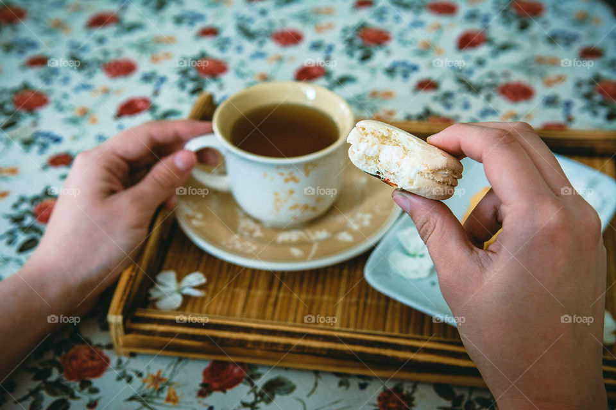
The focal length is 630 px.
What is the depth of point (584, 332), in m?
0.273
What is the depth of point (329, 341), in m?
0.337
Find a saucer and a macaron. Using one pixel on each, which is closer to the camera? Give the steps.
Saucer: at (294, 241), depth ≈ 38.9 cm
Macaron: at (403, 159), depth ≈ 30.4 cm
Comparison: 30.4 < 38.9
Closer to the camera: macaron
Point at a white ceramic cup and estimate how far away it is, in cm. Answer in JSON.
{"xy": [278, 175], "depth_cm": 36.9}
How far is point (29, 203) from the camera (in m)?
0.445
